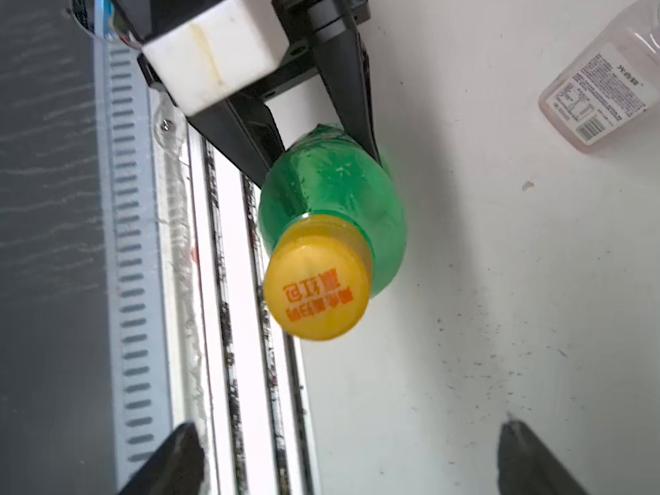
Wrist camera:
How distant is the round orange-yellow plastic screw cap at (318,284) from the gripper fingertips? I estimate 0.037 metres.
